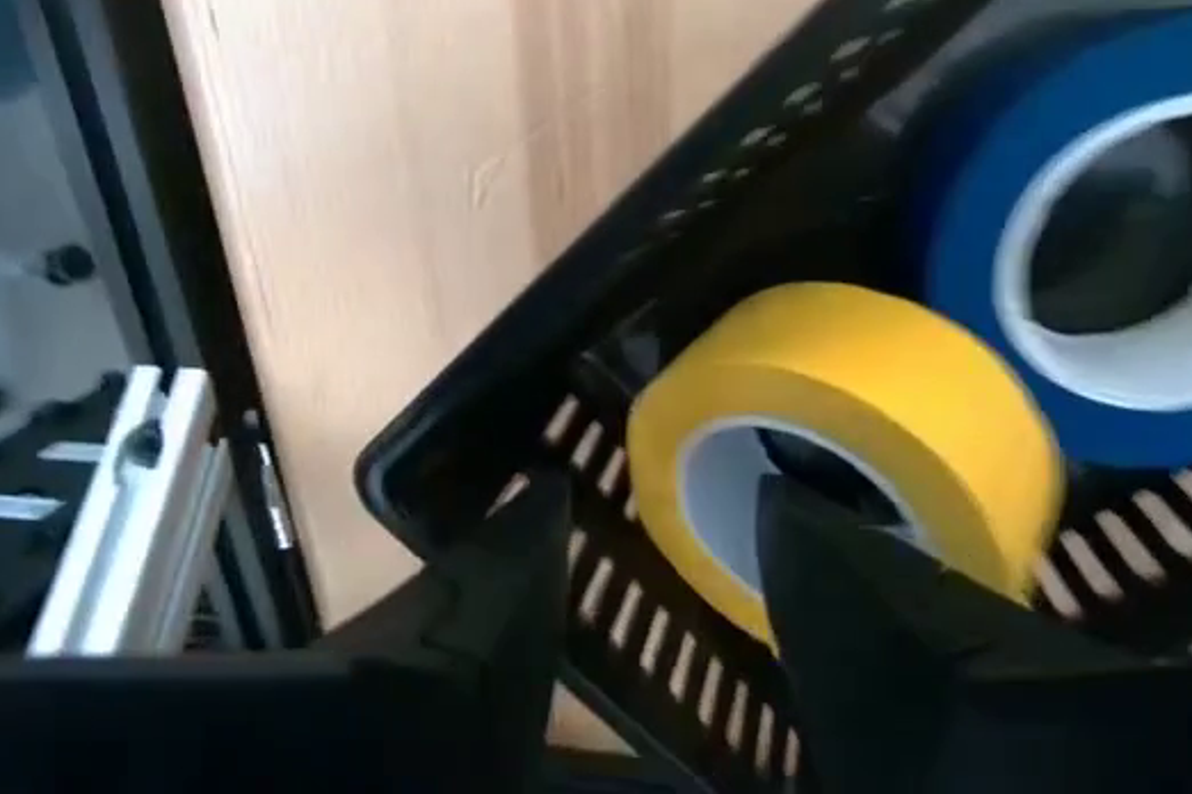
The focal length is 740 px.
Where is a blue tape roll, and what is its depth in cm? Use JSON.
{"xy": [1168, 391], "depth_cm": 11.6}
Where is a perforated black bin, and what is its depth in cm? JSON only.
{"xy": [1188, 562], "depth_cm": 12.5}
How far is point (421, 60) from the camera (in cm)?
12.9
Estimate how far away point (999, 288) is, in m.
0.110
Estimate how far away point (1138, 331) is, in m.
0.124
